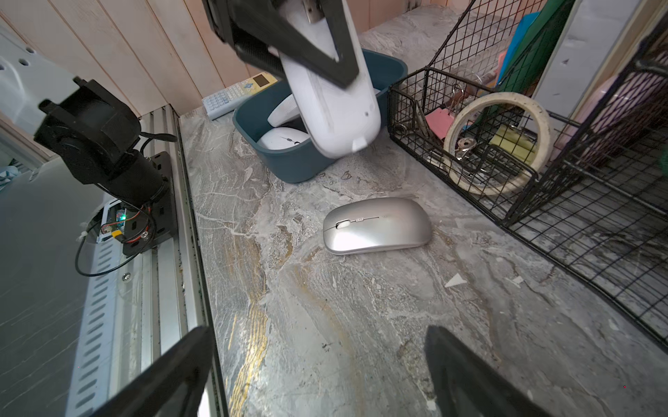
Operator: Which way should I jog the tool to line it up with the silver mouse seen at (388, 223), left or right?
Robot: right
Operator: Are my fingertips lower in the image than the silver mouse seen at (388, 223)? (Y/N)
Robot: Y
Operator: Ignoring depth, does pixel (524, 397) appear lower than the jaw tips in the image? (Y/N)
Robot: Y
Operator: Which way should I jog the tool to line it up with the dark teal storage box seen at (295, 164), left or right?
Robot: left
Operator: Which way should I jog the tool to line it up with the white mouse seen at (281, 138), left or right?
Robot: left
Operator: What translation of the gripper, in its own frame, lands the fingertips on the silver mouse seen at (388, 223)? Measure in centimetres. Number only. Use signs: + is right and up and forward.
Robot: (6.6, -3.4, 14.3)
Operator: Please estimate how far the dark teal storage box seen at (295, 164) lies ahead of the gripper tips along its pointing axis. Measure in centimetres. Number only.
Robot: 22.2
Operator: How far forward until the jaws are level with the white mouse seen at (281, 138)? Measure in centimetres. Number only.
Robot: 30.6
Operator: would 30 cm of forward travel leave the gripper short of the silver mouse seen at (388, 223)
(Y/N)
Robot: N
